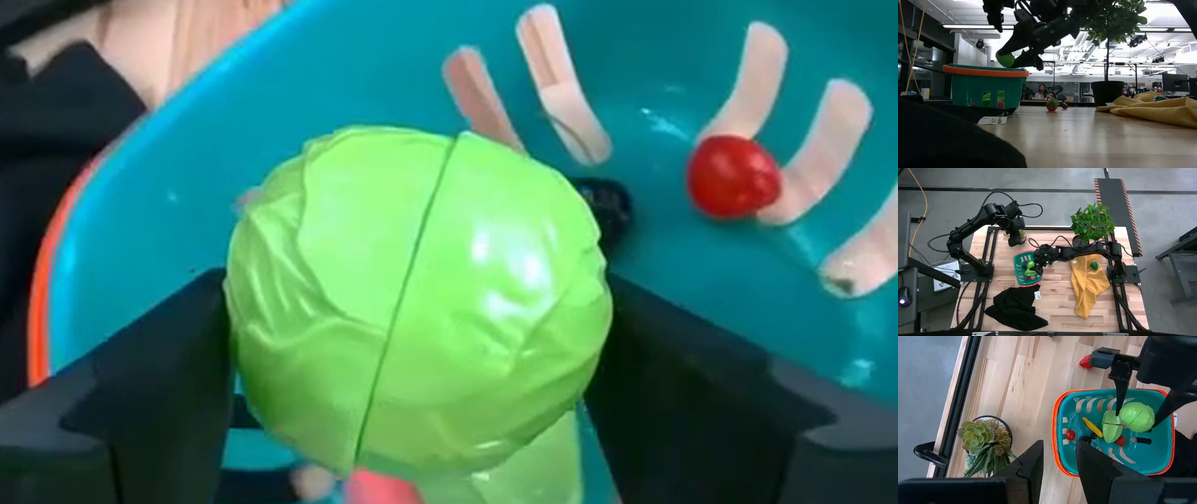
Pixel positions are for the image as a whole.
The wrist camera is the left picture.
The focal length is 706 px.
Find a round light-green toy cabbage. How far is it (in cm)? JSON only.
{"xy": [422, 327], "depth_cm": 8.0}
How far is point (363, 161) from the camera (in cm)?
9.0
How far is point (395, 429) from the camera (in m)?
0.085
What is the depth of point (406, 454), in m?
0.087
